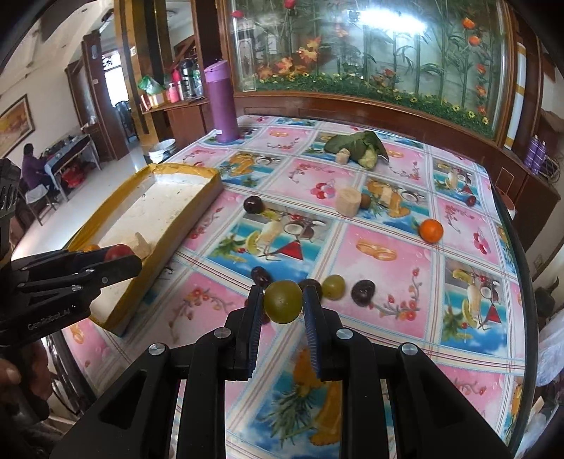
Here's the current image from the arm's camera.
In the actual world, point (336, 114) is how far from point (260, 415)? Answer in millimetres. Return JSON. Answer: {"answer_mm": 1340}
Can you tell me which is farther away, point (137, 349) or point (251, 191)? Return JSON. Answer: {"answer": "point (251, 191)"}
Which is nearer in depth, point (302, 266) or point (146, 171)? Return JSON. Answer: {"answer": "point (302, 266)"}
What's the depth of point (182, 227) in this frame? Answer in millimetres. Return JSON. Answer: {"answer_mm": 270}
